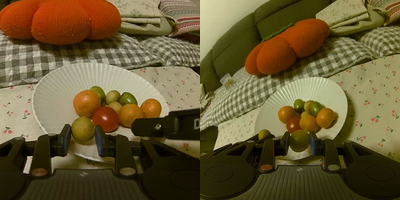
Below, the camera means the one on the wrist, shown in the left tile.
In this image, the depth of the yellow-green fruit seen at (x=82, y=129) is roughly 13.8 centimeters.
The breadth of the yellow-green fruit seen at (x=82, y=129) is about 2.4 centimeters.
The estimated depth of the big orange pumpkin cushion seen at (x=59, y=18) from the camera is 26.8 centimeters.
